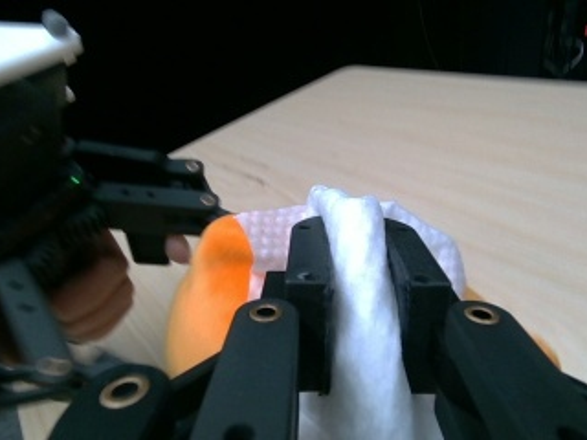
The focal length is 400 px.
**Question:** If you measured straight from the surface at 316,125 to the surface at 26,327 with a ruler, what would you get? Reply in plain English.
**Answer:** About 17.4 inches, straight-line.

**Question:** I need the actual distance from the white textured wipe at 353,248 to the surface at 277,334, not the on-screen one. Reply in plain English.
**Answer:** Approximately 1.3 inches.

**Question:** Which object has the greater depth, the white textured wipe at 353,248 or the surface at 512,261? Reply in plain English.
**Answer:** The surface at 512,261.

